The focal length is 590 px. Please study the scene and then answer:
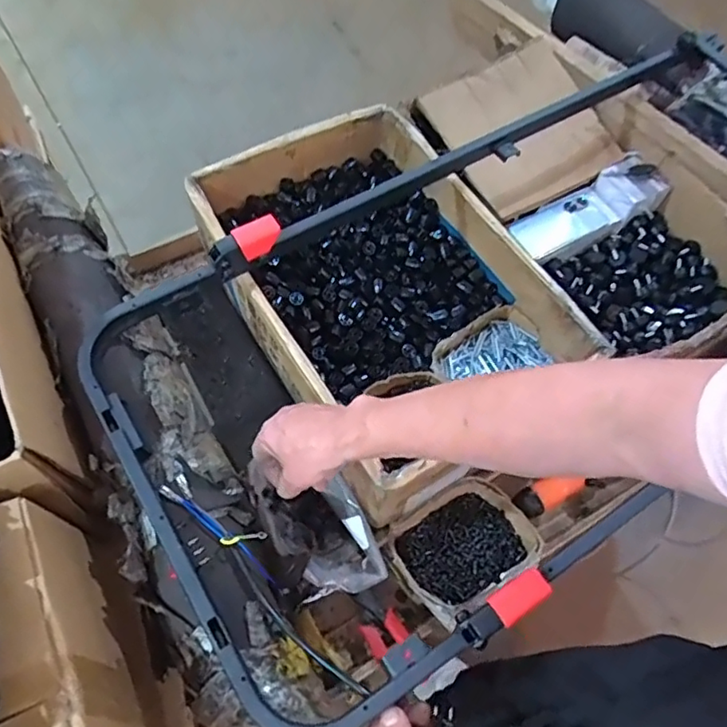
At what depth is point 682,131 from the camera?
3.068 feet

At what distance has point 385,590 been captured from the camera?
77.8 centimetres

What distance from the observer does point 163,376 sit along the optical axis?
2.171 feet

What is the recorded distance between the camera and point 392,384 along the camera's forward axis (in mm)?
788

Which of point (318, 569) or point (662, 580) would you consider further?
point (662, 580)

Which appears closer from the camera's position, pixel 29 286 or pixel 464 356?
pixel 29 286

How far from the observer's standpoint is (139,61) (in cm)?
209.2

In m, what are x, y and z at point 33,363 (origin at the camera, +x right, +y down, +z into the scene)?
(-0.373, 0.000, 0.668)

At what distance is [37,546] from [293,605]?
1.057ft

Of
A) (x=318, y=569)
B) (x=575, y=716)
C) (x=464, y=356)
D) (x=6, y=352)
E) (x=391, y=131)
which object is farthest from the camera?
(x=391, y=131)

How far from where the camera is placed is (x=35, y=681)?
47.1 cm

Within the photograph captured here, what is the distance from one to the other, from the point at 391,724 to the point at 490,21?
3.845ft

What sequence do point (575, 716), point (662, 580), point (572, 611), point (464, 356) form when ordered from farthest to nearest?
point (572, 611)
point (662, 580)
point (464, 356)
point (575, 716)

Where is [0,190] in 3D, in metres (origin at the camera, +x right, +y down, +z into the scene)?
(-0.483, -0.230, 0.784)

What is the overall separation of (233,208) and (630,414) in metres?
0.695

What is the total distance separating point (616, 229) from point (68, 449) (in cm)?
86.3

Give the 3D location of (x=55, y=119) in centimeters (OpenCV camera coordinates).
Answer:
(-111.5, -88.1, 213.6)

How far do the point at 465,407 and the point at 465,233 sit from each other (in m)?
0.490

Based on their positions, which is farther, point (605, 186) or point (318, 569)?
point (605, 186)

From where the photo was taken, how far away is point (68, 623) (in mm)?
504

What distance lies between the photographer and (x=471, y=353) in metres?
0.849

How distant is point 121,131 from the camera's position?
6.600ft

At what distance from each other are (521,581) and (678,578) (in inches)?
41.59
